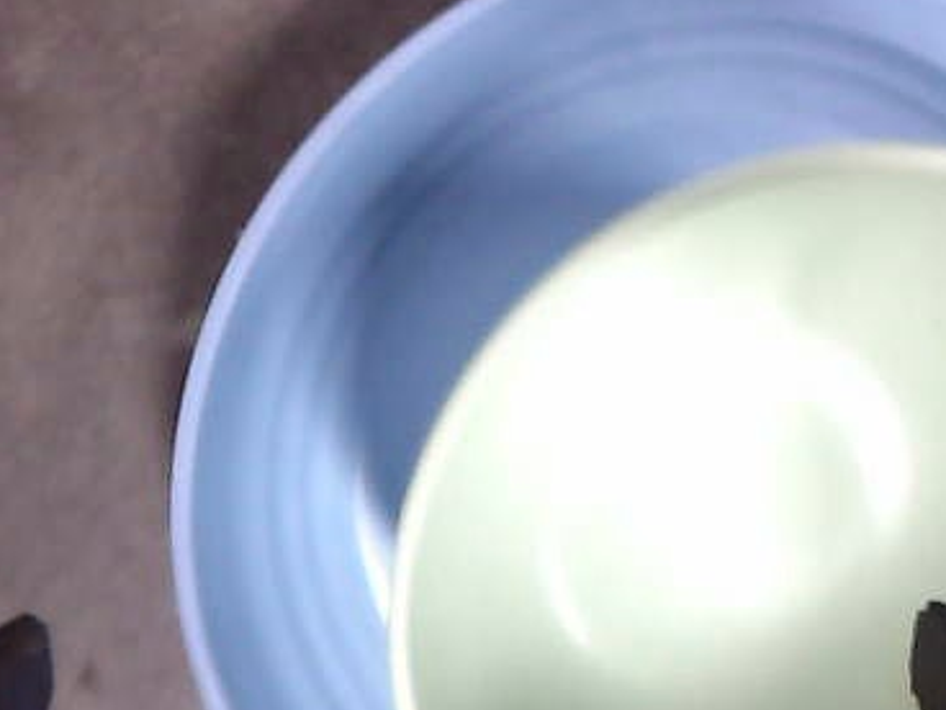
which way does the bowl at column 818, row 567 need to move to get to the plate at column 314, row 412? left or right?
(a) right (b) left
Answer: b
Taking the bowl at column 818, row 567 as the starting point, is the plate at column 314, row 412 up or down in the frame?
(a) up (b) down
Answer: a
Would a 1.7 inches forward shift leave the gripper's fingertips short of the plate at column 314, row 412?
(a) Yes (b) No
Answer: a
